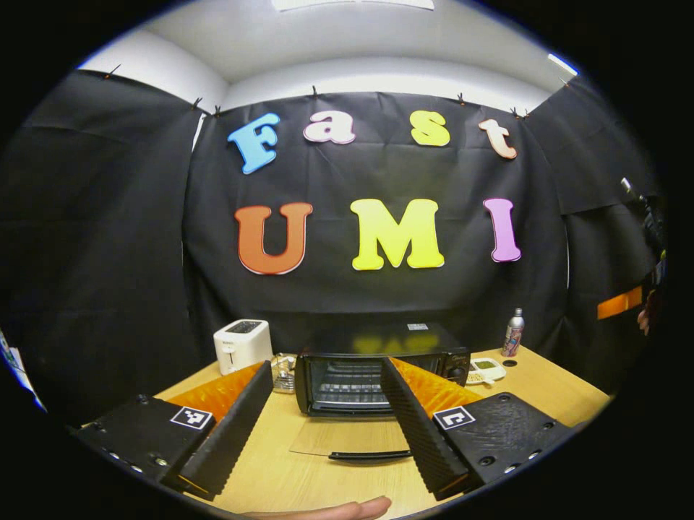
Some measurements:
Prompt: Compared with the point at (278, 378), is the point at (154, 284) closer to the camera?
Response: No

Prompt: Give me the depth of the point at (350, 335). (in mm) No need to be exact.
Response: 480 millimeters

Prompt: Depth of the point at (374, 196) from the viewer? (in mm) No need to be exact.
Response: 816 millimeters

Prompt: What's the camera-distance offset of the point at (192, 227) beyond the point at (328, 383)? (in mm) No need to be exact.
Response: 325 millimeters

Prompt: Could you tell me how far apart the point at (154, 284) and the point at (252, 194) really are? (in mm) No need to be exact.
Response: 549 millimeters

